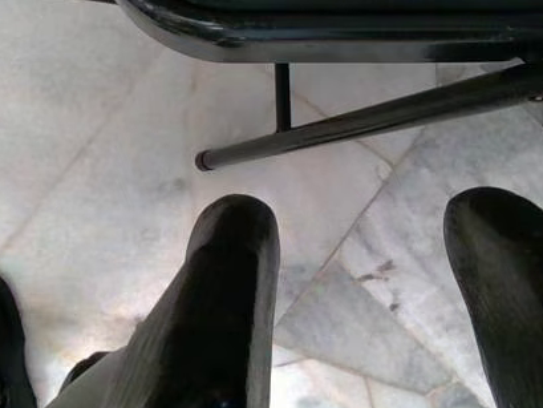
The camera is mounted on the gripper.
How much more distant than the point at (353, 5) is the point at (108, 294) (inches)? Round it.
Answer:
Estimated 17 in.
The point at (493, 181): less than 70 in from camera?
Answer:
Yes
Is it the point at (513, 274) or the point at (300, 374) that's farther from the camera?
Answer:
That's the point at (300, 374).
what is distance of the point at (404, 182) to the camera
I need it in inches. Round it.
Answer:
Roughly 26 in.
